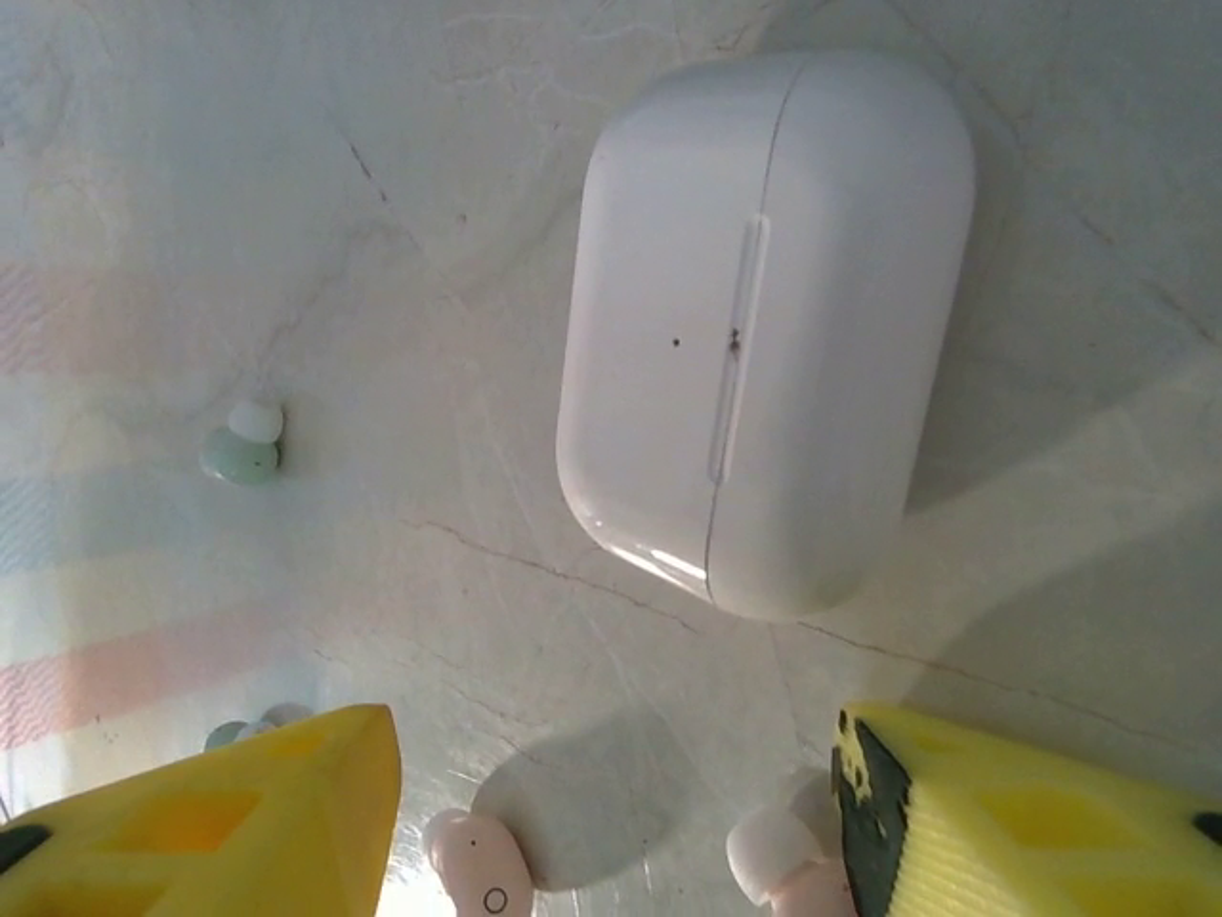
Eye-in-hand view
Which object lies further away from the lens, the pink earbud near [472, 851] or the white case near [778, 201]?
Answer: pink earbud
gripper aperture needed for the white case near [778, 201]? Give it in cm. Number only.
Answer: 4.1
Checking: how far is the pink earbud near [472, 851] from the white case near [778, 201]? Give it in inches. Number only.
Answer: 4.8
